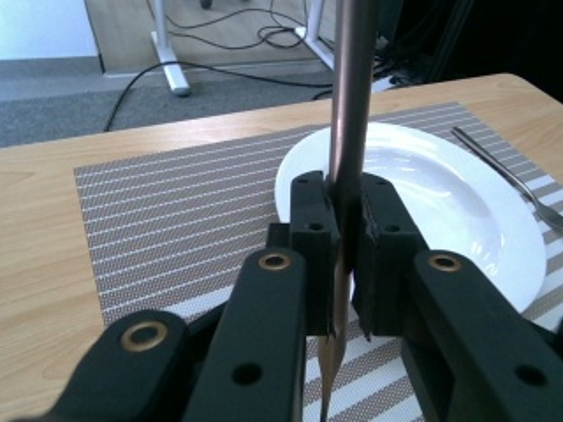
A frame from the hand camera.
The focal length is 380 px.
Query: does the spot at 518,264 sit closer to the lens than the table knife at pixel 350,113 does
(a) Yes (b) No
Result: b
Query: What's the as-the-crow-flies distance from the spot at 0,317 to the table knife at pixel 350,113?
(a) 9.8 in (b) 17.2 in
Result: a
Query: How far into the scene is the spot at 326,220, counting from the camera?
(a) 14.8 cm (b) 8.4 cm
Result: b
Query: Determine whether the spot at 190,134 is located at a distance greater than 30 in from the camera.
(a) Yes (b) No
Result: b
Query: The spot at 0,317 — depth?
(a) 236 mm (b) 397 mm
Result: a
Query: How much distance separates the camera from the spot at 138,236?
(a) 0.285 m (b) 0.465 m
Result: a
